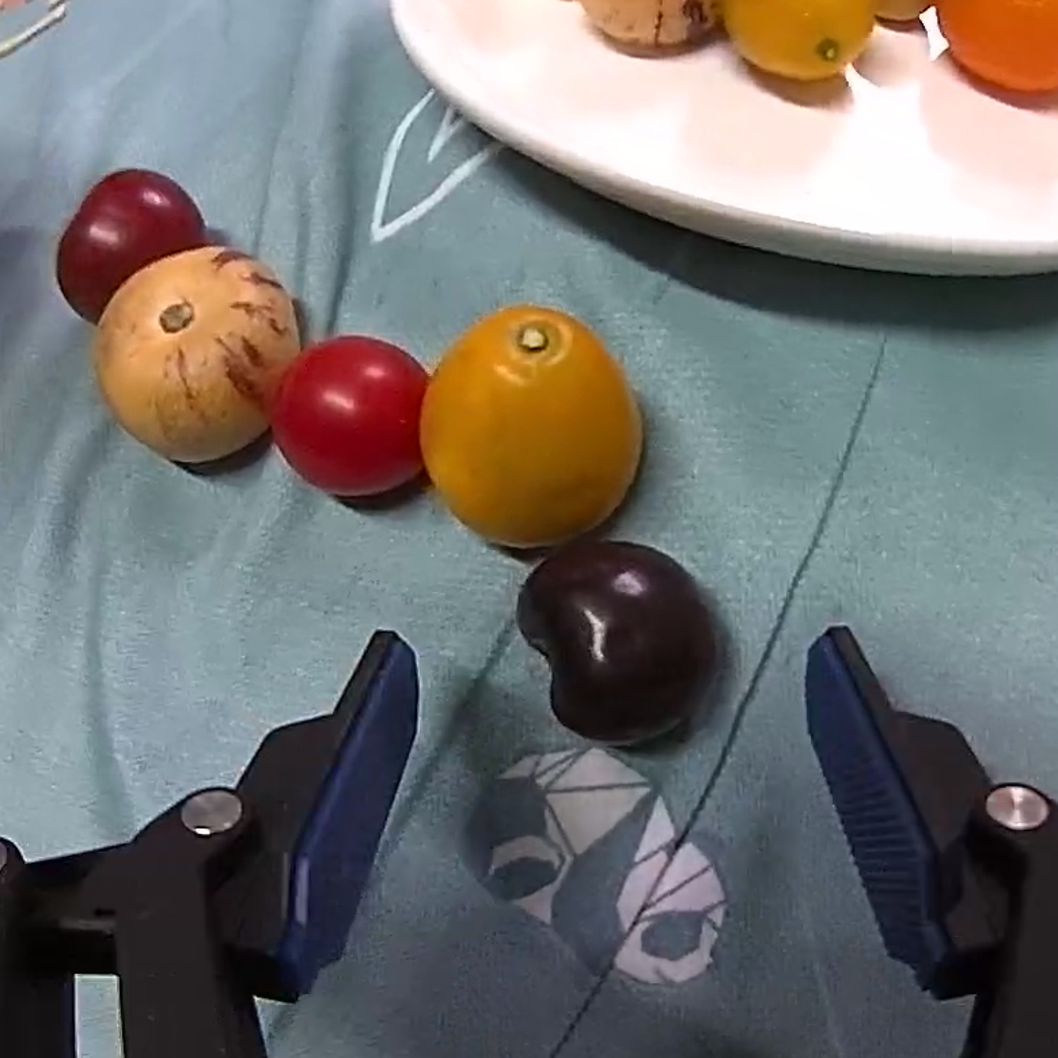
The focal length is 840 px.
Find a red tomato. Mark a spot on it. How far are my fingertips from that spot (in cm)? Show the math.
Where the fingertips would meet: pixel (622, 666), depth ≈ 12.9 cm
Red tomato: pixel (351, 398), depth ≈ 14.0 cm
Ahead = object depth - fingertip depth = 14.0 - 12.9 = 1.1 cm
Right of the fingertips ≈ -4.7 cm
Down from the fingertips ≈ -4.3 cm
Total distance = √(ahead² + right² + down²) = √(1.1² + (-4.7)² + (-4.3)²) = 6.5 cm
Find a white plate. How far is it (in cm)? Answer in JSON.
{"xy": [901, 165], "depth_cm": 17.8}
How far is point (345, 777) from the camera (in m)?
0.084
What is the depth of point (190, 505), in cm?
15.8
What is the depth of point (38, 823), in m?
0.125
